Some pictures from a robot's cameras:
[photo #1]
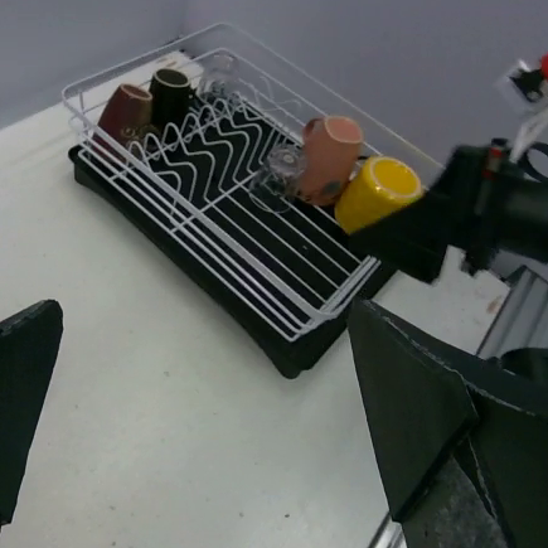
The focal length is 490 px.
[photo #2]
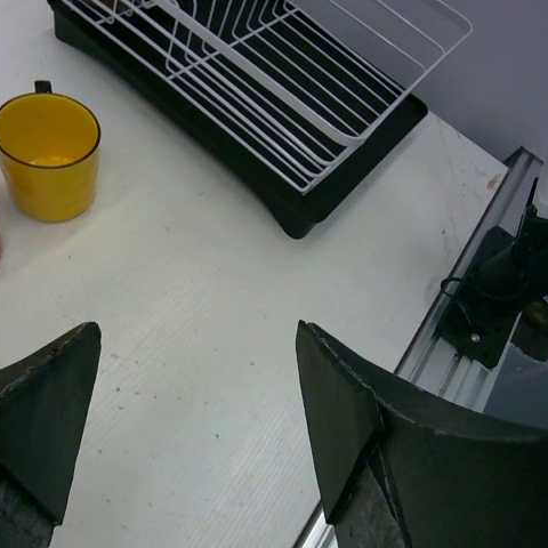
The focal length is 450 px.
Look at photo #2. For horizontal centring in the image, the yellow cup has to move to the right.
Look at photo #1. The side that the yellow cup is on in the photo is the right.
